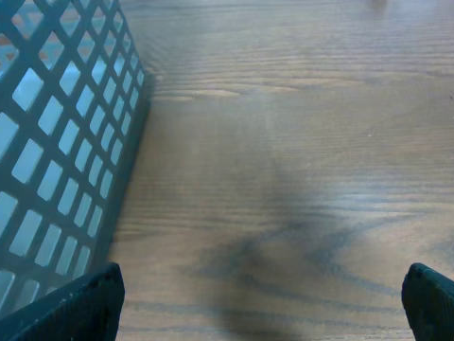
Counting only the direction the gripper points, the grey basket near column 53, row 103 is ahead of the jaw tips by 132 millimetres.
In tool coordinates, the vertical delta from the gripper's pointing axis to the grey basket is 23 millimetres up.
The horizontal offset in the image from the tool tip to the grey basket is 141 millimetres to the left.
